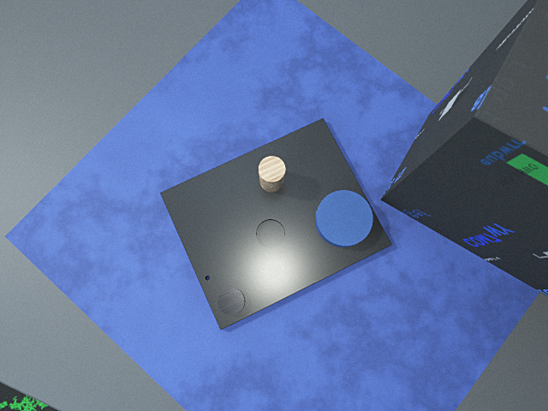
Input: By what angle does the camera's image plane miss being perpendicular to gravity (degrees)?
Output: 12°
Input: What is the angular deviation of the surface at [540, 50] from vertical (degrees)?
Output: 90°
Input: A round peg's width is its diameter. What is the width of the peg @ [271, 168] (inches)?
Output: 1 inch
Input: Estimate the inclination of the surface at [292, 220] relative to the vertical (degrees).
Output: 90°
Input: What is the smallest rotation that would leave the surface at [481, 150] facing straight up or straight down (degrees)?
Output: 90°
